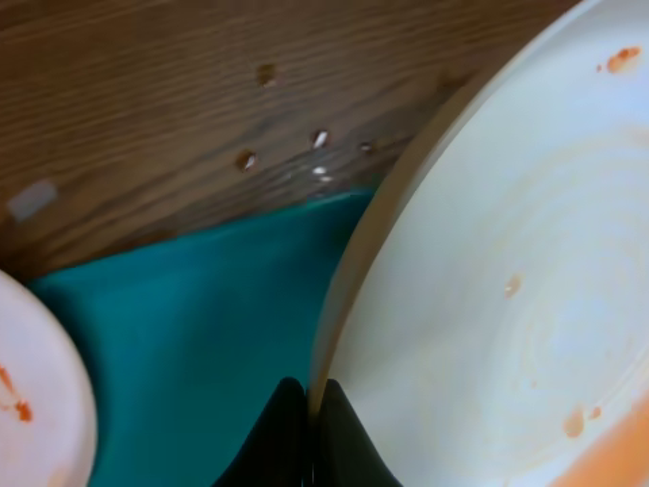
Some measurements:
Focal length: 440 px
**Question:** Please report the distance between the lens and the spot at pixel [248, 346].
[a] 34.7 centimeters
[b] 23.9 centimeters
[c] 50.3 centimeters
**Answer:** b

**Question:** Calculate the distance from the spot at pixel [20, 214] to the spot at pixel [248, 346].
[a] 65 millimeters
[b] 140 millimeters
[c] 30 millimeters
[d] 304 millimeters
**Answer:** b

